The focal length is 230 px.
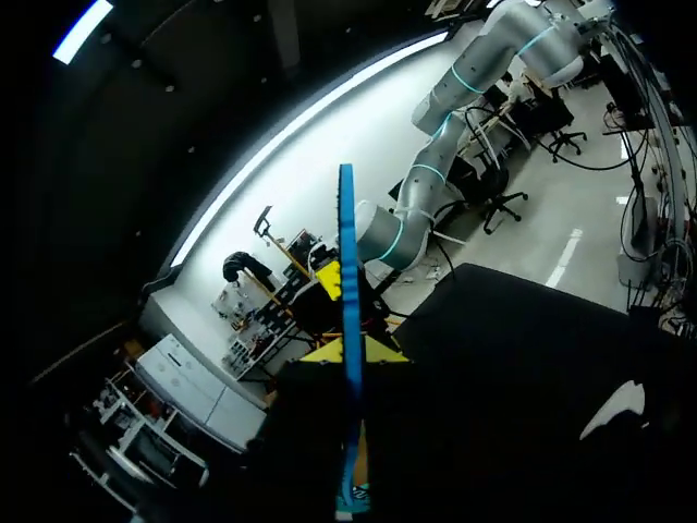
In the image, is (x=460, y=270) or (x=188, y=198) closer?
(x=460, y=270)

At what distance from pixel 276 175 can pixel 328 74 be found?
65.90 inches

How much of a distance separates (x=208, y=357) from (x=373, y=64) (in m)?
4.748

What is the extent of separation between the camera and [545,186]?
173.1 cm

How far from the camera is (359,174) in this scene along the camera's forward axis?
294.3 centimetres

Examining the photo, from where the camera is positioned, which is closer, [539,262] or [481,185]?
[539,262]

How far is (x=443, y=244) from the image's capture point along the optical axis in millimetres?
2849

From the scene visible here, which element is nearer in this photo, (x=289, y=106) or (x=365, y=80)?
(x=289, y=106)

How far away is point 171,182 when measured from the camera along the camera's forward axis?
237.3 cm

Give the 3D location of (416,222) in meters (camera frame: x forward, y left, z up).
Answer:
(0.461, -0.131, 0.069)

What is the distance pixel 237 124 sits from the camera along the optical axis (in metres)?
2.490

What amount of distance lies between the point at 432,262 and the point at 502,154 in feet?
7.986

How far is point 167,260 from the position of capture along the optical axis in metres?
2.617

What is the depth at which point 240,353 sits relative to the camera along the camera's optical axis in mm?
2904

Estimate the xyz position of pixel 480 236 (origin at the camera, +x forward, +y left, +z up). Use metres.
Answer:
(2.235, -1.393, 0.209)

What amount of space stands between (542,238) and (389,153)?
88.47 inches

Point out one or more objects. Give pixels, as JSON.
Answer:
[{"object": "insole", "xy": [349, 241]}]

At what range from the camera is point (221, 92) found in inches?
76.16
